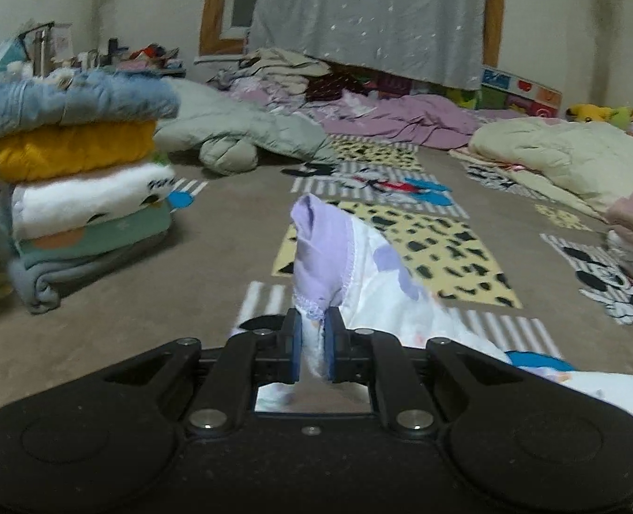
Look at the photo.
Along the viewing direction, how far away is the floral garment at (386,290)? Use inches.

6.5

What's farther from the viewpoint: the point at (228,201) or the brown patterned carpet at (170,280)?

point at (228,201)

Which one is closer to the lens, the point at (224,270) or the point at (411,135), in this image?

point at (224,270)

